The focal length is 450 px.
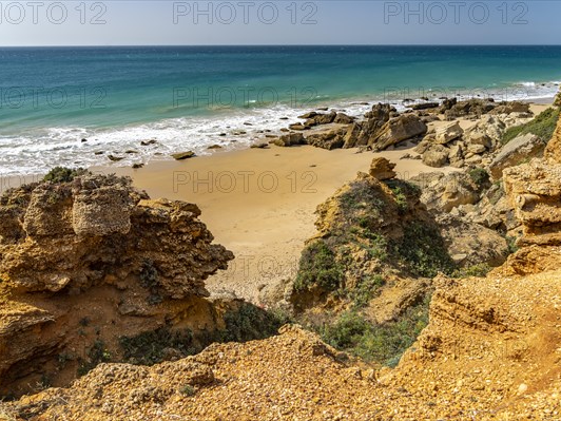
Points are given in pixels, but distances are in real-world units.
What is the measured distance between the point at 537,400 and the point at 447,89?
7321cm

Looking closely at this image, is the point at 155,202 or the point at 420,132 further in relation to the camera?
the point at 420,132

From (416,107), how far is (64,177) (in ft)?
158

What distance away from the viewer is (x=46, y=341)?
31.1 feet

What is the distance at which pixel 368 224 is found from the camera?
48.5 feet

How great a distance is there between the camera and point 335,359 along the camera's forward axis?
354 inches

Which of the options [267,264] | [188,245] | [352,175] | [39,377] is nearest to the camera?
[39,377]

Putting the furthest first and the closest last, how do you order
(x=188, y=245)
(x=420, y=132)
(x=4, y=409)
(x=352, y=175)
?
(x=420, y=132) > (x=352, y=175) > (x=188, y=245) > (x=4, y=409)

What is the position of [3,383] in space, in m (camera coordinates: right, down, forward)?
(-5.56, 3.47, 9.00)

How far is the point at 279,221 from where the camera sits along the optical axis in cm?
2403

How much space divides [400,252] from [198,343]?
7409 millimetres

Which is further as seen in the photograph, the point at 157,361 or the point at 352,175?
the point at 352,175

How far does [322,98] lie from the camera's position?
63.4m

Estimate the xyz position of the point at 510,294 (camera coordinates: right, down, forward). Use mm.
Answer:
(3907, 1430, 7682)

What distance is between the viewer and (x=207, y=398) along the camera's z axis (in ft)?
22.9

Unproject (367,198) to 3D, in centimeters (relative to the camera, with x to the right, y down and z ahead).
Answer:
(295, -39, 1534)

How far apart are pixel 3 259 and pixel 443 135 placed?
3150cm

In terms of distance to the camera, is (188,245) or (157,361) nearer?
(157,361)

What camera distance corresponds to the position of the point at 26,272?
9792 mm

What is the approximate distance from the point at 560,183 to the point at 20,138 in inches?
1638

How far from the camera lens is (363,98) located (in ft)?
208

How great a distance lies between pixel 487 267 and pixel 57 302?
12.3 metres

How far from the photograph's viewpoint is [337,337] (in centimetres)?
1166
